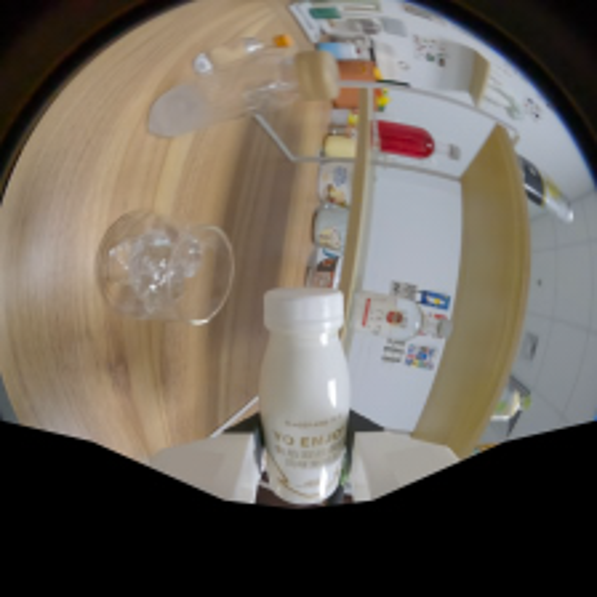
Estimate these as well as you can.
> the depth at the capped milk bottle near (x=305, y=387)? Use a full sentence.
The range from the camera to the capped milk bottle near (x=305, y=387) is 9.0 cm.
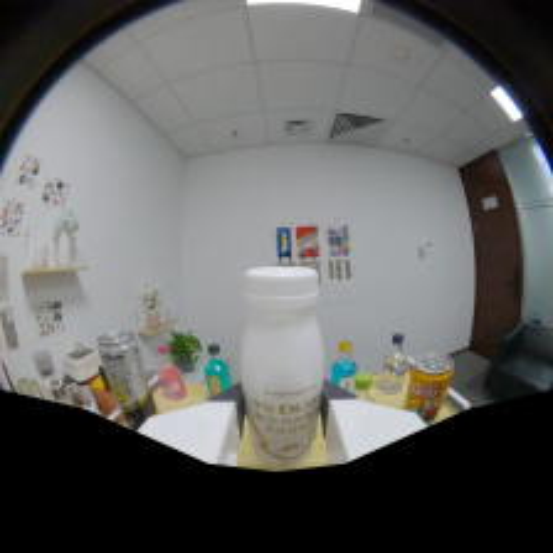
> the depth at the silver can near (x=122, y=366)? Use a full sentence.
The range from the camera to the silver can near (x=122, y=366) is 17.5 cm.
